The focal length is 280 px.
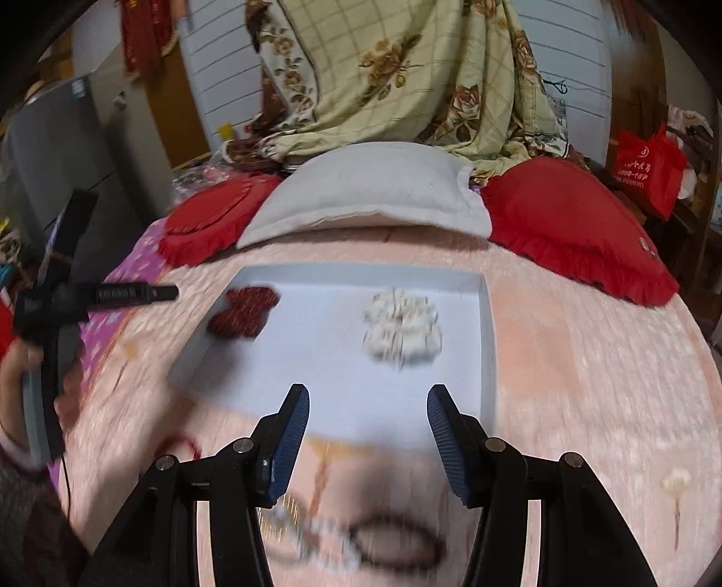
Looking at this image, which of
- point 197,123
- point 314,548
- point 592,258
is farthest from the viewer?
point 197,123

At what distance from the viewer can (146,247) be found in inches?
24.43

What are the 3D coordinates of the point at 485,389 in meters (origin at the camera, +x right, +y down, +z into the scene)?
(0.109, 0.061, 0.227)

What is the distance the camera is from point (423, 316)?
10.43 inches

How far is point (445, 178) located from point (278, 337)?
0.327 meters

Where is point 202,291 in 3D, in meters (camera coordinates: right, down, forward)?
(-0.273, -0.050, 0.414)

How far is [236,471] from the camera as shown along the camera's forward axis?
0.063 m

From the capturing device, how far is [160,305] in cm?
41.8

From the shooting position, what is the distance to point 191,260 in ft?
1.548

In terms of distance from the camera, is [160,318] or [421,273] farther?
[160,318]

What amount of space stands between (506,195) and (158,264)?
0.777m

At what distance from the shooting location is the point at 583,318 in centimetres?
26.4

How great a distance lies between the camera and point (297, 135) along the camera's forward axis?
0.735m

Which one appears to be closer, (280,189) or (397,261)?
(397,261)

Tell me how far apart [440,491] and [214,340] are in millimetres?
317

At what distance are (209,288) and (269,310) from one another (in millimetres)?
154

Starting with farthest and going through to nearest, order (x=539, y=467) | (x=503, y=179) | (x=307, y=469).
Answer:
(x=503, y=179) → (x=307, y=469) → (x=539, y=467)

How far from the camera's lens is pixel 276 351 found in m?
0.303

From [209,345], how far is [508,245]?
0.443m

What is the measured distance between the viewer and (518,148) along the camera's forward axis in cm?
68.1

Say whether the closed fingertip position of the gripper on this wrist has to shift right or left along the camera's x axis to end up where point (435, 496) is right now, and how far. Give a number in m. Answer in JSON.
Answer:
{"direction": "right", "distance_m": 0.056}

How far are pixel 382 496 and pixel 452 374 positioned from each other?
0.423ft

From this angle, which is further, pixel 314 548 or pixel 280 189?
pixel 280 189

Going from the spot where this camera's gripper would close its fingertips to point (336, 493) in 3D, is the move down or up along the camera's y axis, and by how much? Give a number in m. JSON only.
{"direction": "down", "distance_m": 0.104}

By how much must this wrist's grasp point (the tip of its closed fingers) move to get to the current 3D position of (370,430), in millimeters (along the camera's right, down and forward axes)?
(5, 59, 99)

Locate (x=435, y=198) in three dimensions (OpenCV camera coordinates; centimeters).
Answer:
(9.8, -16.5, 34.4)

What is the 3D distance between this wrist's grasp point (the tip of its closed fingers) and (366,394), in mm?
127
